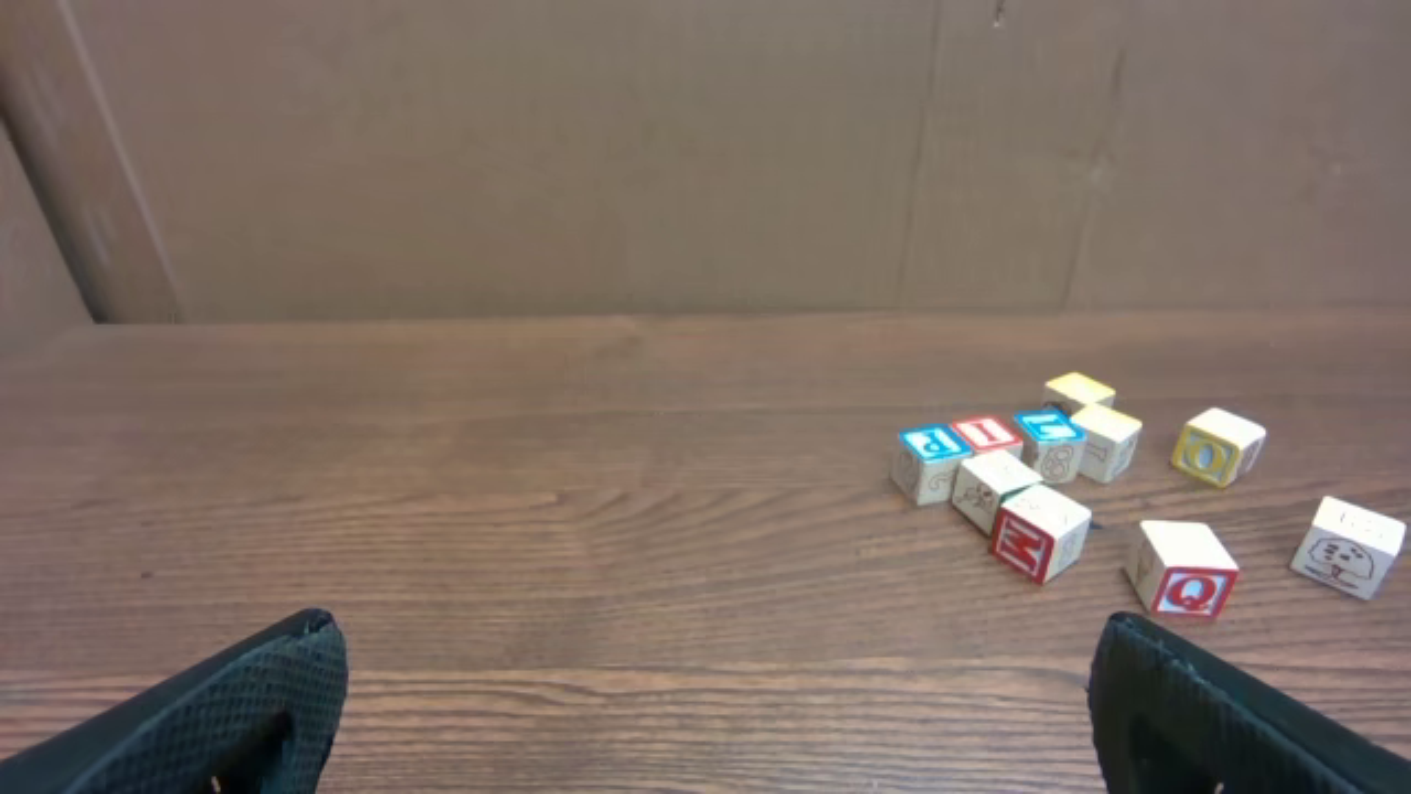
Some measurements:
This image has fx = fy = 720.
Q: Would the pale wooden block at (1041,521) be narrow enough to fit between fingers spread 1 in apart?
A: no
Q: Considering the location of the yellow cube at (1222,440), what displacement along the camera's left/right, up/down and forward/back would the pale wooden block at (1041,521) need to reach it?
A: right by 5.1 in, then up by 1.3 in, then forward by 2.4 in
